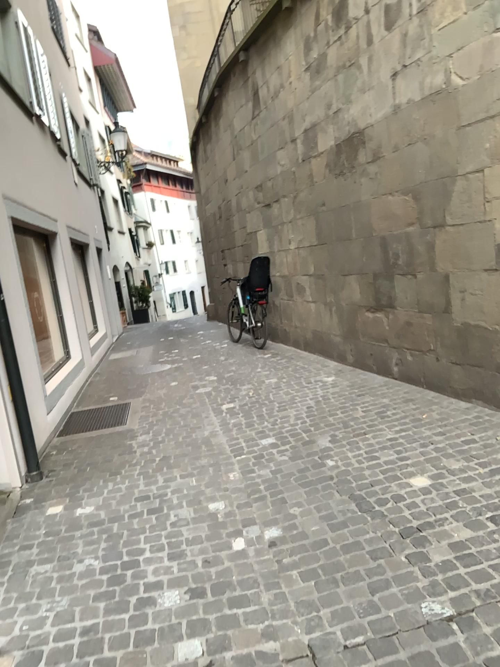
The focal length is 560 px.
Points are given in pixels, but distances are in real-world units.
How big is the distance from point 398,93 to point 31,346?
378 cm

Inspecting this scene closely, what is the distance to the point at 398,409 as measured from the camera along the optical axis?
444cm

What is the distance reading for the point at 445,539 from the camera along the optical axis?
258 centimetres

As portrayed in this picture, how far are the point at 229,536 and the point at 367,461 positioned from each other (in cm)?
109

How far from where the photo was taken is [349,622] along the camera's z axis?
7.16 feet

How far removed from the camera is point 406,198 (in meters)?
4.59

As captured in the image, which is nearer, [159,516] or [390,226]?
[159,516]

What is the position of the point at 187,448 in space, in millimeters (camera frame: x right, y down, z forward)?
(-499, 916, 4395)

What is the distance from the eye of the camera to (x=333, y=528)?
2.85 meters

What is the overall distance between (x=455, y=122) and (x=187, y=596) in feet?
11.5

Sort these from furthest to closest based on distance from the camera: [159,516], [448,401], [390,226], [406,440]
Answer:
[390,226] → [448,401] → [406,440] → [159,516]

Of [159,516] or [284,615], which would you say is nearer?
[284,615]

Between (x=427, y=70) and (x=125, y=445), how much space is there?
3808 millimetres

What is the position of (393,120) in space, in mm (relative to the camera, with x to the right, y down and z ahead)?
(1211, -1802, 4762)

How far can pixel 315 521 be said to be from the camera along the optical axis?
296cm

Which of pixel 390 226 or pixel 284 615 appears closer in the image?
pixel 284 615

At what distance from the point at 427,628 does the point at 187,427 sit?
3.13 m

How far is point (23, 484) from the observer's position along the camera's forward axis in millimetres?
4023

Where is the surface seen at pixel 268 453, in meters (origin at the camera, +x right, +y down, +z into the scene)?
(0.12, 0.88, 4.02)

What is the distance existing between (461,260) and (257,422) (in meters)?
2.08

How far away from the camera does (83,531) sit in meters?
3.18

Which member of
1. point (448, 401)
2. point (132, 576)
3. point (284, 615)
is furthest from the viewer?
point (448, 401)

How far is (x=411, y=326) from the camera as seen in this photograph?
4.86 metres
